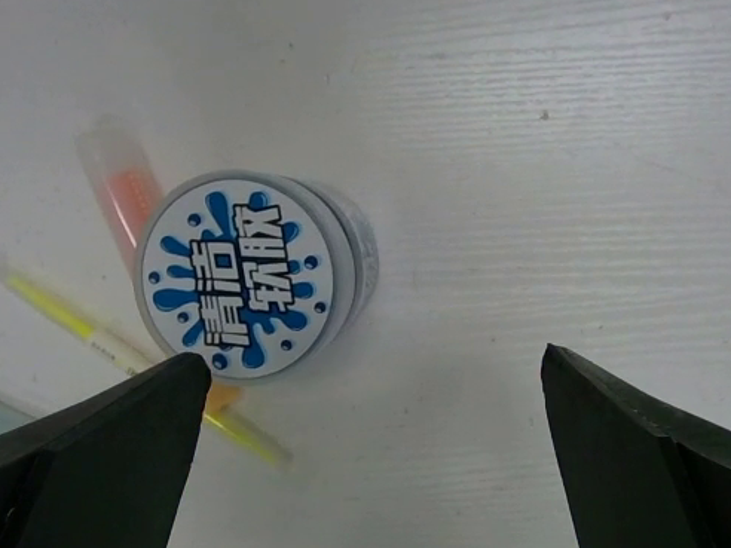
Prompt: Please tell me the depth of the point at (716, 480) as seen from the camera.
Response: 6.7 cm.

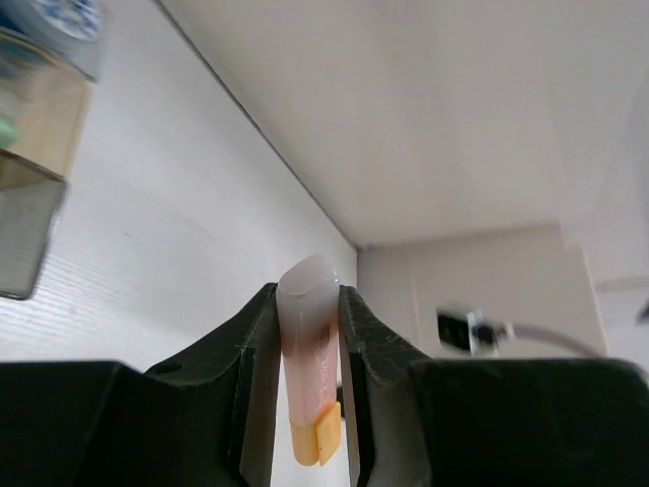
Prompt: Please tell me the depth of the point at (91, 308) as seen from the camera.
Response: 33.2 cm.

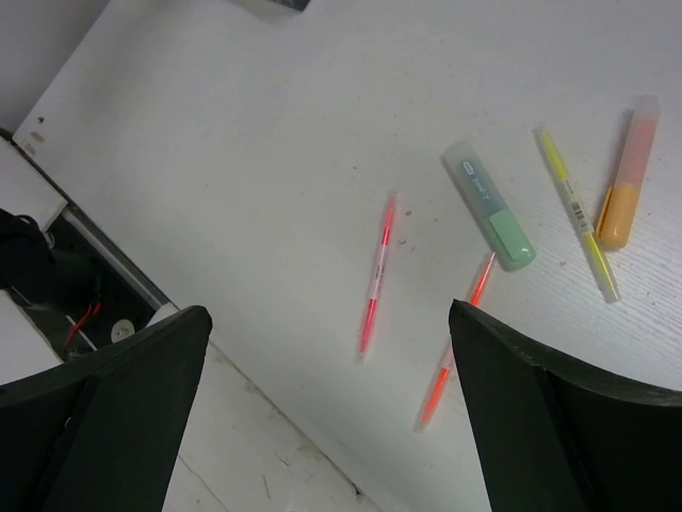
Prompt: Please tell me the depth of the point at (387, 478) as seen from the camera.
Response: 32.8 cm.

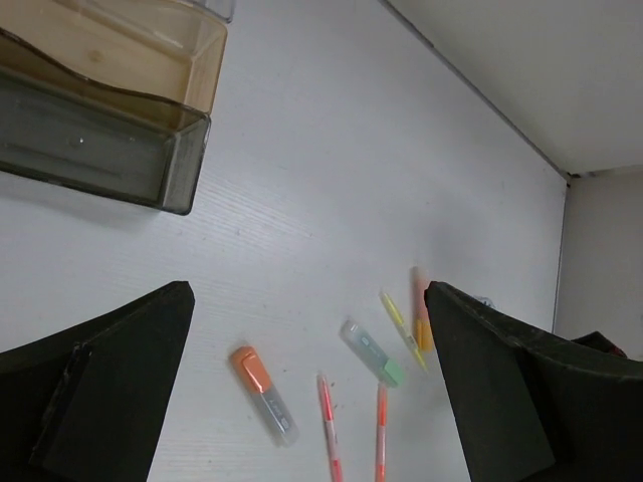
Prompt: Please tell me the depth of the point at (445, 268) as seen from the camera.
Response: 58.8 cm.

